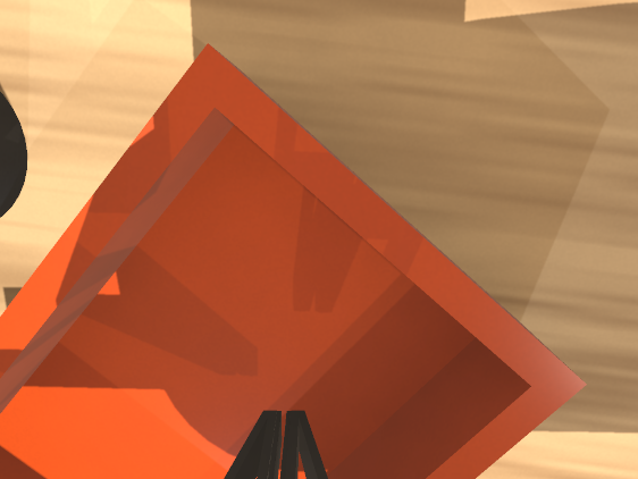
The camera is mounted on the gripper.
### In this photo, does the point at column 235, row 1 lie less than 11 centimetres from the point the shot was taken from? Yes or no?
yes

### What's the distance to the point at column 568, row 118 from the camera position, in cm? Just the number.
8.9

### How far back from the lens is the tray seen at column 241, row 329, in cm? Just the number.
9.8

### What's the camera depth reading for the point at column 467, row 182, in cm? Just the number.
9.2

